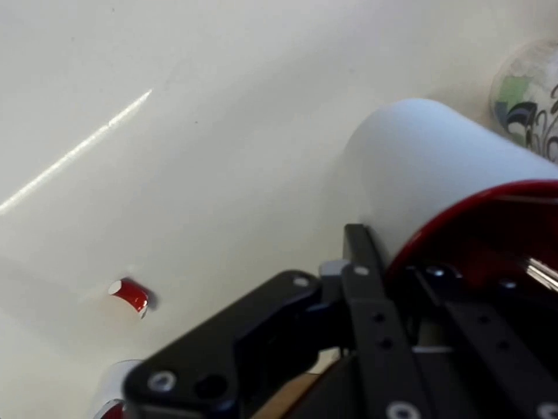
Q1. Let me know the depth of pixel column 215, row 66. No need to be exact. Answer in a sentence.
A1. The scene depth at pixel column 215, row 66 is 26 centimetres.

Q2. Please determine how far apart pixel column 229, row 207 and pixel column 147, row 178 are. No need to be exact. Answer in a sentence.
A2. The segment joining pixel column 229, row 207 and pixel column 147, row 178 has a length of 6 centimetres.

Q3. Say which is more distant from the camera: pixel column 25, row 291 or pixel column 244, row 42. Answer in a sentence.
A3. Comparing pixel column 244, row 42 and pixel column 25, row 291, the more distant object is pixel column 25, row 291.

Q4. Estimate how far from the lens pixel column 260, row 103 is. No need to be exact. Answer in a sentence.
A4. Pixel column 260, row 103 is at a depth of 27 centimetres.

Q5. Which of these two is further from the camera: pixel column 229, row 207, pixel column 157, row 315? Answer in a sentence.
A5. Seen from the camera, of pixel column 229, row 207 and pixel column 157, row 315 the further one is pixel column 157, row 315.

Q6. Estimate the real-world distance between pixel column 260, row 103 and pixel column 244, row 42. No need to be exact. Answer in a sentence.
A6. Between pixel column 260, row 103 and pixel column 244, row 42, the distance is 4 centimetres.

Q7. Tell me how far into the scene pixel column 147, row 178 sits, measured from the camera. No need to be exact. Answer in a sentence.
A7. Pixel column 147, row 178 has a depth from the camera of 30 centimetres.

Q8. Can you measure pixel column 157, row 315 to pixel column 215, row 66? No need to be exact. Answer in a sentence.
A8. Measured in 3D, the distance from pixel column 157, row 315 to pixel column 215, row 66 is 22 centimetres.

